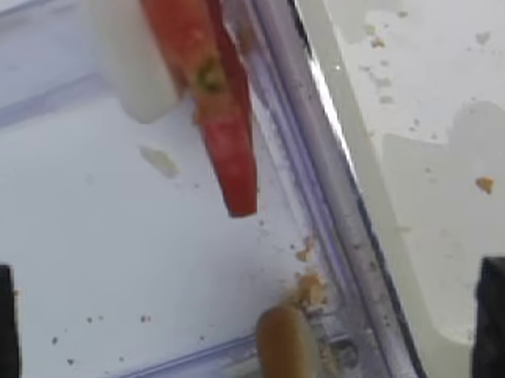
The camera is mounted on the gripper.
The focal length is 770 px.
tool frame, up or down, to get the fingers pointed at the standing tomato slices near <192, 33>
up
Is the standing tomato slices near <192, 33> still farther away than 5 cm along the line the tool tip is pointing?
yes
